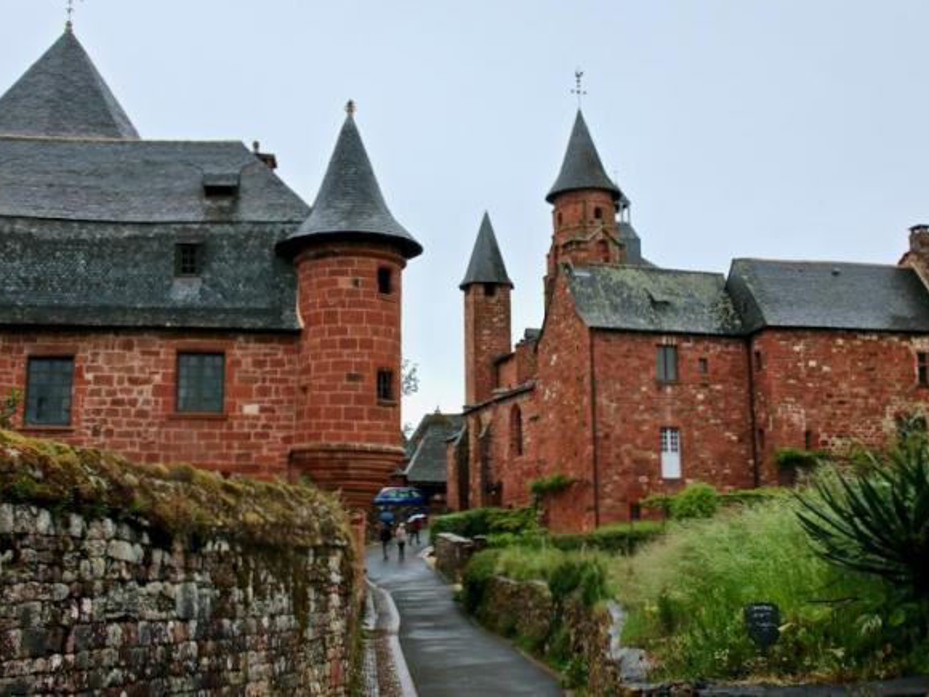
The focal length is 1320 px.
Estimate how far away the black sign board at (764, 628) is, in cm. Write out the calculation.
Opposite edges: (761, 601), (762, 648)
Physical size ≈ 36.3 cm
Size in pixels = √((762 - 761)² + (648 - 601)²) = 47 px
Distance from the camera = focal length · physical size / size in pixels = 1320 · 36.3 / 47 = 1019.5 cm
